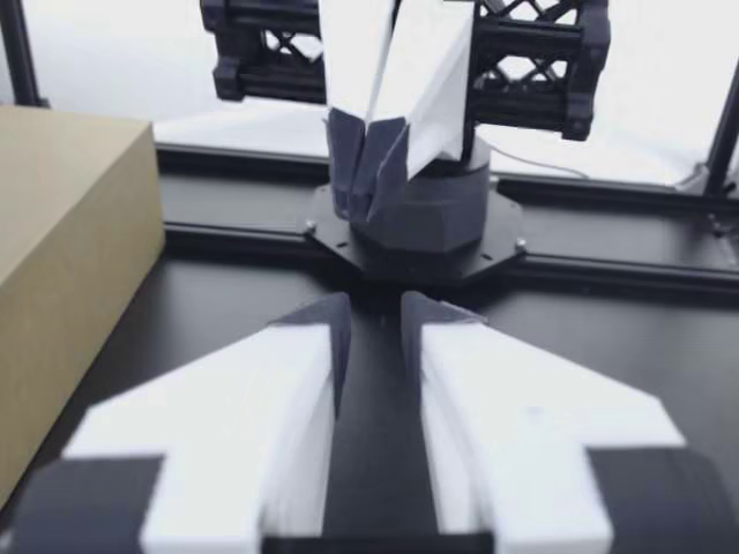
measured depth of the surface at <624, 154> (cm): 86.1
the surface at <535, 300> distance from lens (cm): 62.7
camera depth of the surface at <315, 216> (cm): 67.4
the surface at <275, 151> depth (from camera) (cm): 80.8
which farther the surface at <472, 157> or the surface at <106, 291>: surface at <472, 157>
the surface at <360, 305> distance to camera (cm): 60.8
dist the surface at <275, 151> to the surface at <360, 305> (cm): 27.6
